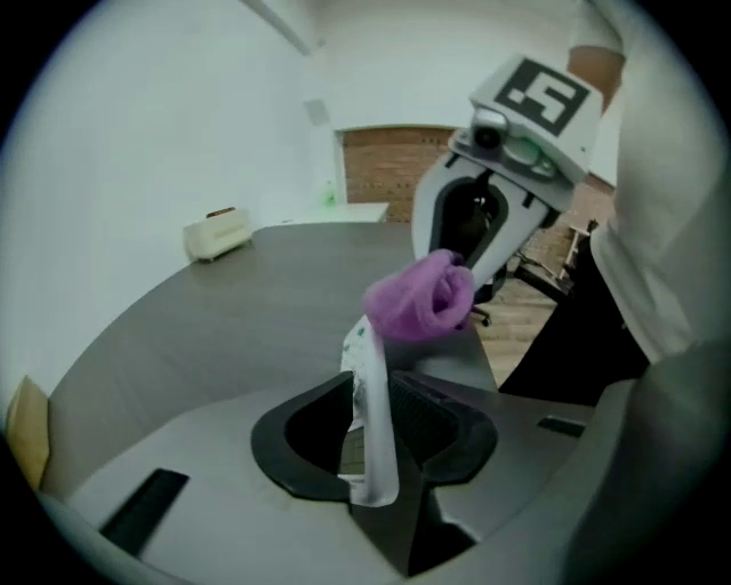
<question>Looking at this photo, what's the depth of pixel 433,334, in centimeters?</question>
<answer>Close to 10.0 centimeters.</answer>
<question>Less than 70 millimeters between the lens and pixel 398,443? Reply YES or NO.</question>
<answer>NO</answer>
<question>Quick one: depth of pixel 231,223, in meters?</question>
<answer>It's roughly 0.450 meters from the lens.</answer>
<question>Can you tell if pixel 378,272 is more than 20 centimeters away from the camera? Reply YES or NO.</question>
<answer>YES</answer>
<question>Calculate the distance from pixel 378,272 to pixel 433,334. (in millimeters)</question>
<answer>216 millimeters</answer>
